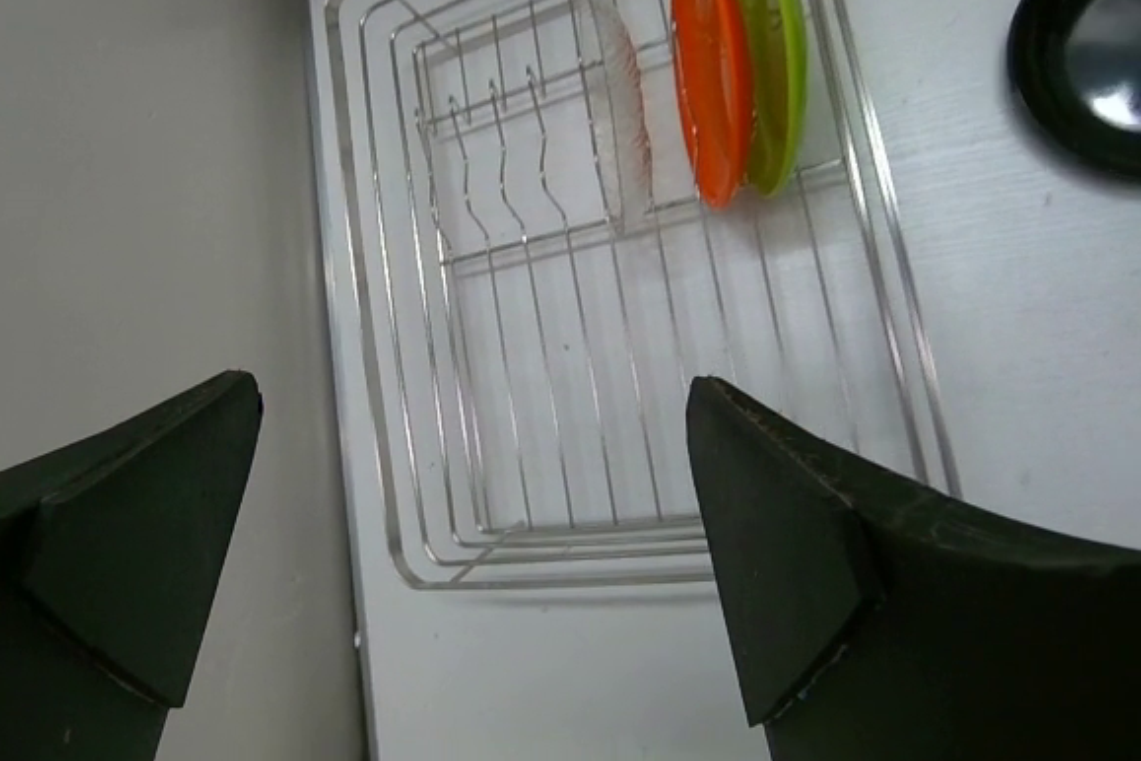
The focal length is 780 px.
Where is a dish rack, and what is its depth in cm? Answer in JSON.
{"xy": [538, 328], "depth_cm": 55.1}
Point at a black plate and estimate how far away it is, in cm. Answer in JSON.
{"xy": [1073, 50], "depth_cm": 41.2}
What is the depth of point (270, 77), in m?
0.678
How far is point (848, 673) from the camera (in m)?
0.080
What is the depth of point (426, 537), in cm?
57.8
